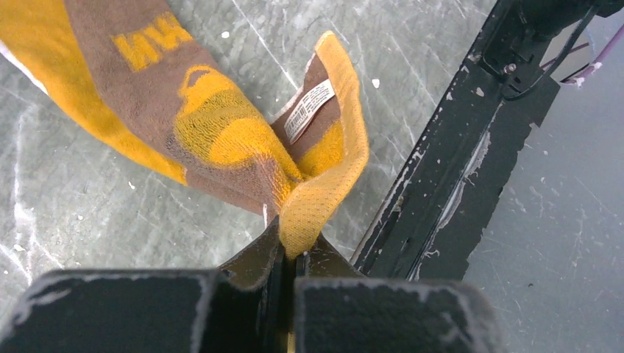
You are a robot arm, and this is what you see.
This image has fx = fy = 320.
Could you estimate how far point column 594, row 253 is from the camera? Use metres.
0.380

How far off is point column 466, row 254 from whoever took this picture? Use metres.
0.339

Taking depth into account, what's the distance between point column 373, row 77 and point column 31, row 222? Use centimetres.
33.8

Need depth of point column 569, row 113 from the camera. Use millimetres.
391

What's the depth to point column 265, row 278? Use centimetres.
6.9

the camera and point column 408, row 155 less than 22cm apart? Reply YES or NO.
NO

